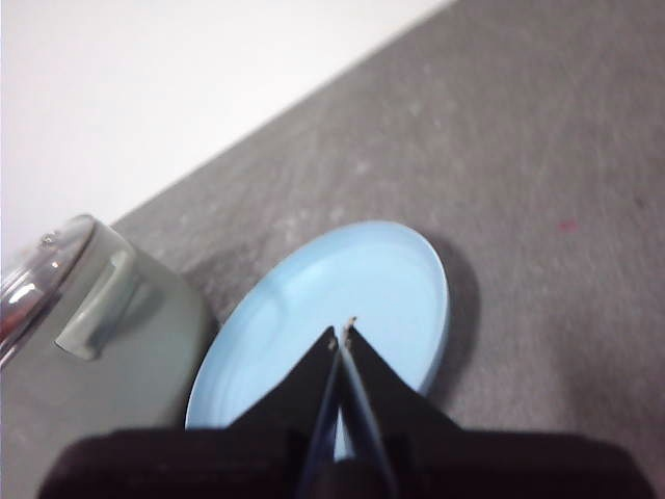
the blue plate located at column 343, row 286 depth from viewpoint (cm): 35.0
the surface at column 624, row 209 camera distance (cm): 24.9
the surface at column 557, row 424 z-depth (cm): 19.9
